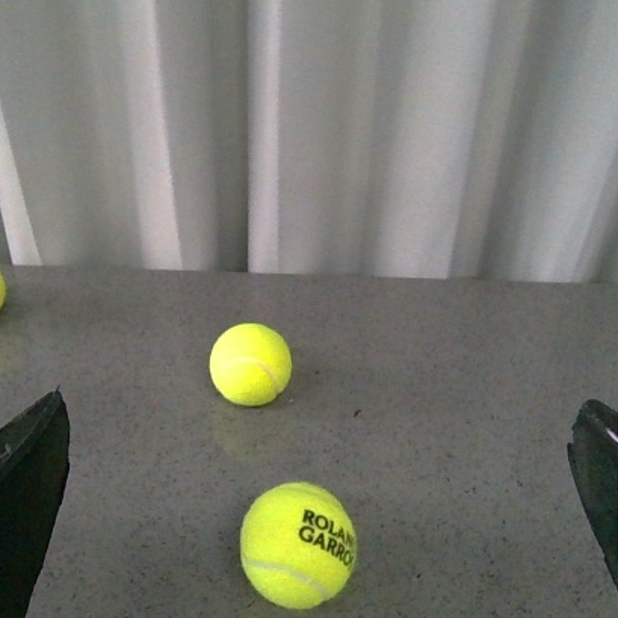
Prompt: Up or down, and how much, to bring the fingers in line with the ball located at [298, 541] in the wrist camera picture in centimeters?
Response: Down by 22.1 centimetres

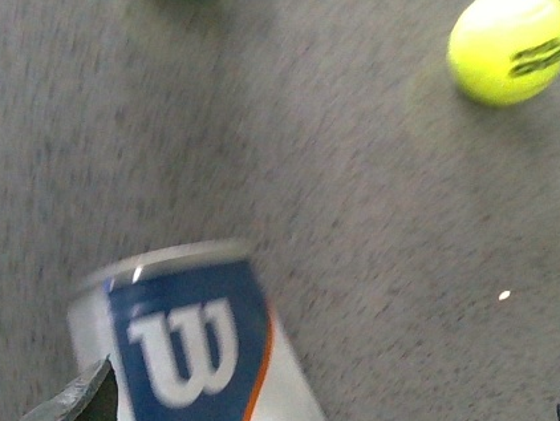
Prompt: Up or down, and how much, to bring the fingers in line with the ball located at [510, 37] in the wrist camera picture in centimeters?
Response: Up by 3.0 centimetres

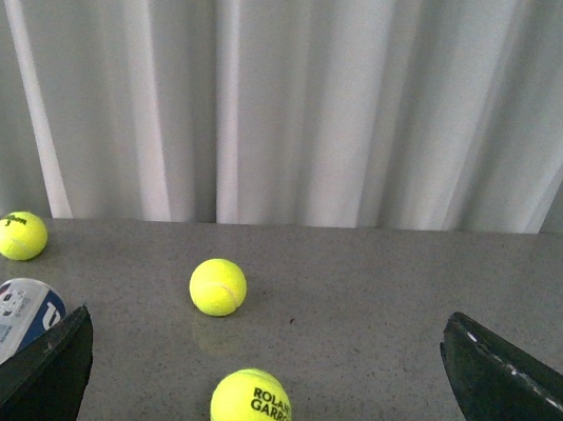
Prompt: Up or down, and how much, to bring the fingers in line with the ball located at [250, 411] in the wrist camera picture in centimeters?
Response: Down by 22.3 centimetres

